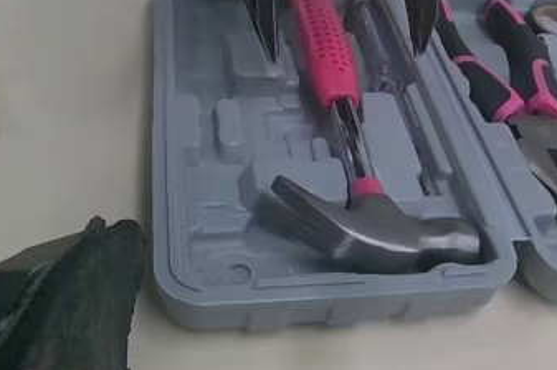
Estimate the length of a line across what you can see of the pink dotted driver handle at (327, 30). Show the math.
Actual size: about 1.8 cm
Endpoints: (301, 38), (342, 27)
Size in the image = sqrt((342 - 301)^2 + (38 - 27)^2) = 42 px
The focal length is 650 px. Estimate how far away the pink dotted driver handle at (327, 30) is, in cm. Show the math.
Depth = focal length * actual size / size in the image = 650 * 1.8 / 42 = 27.9 cm
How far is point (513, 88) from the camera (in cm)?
29.8
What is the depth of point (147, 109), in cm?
26.1
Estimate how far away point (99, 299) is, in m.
0.083
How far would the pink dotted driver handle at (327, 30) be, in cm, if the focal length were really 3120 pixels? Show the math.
Depth = focal length * actual size / size in the image = 3120 * 1.8 / 42 = 133.7 cm
